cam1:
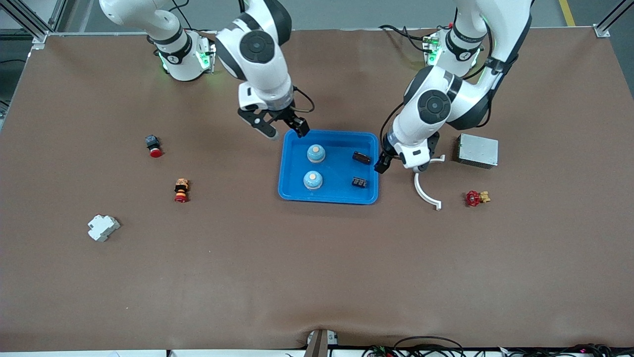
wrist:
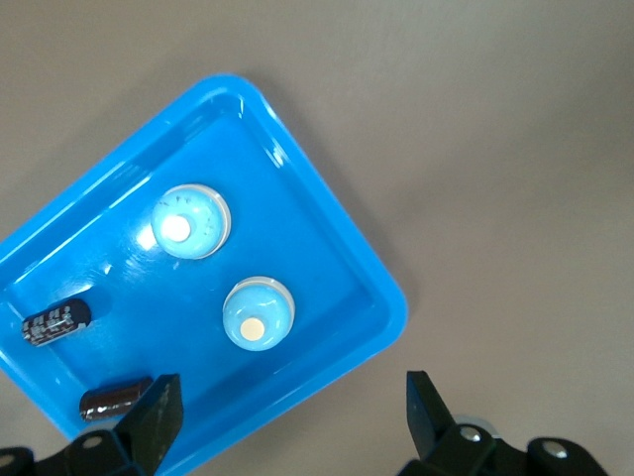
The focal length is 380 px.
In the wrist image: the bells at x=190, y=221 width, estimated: 62 millimeters.
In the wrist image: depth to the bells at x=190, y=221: 302 millimeters.
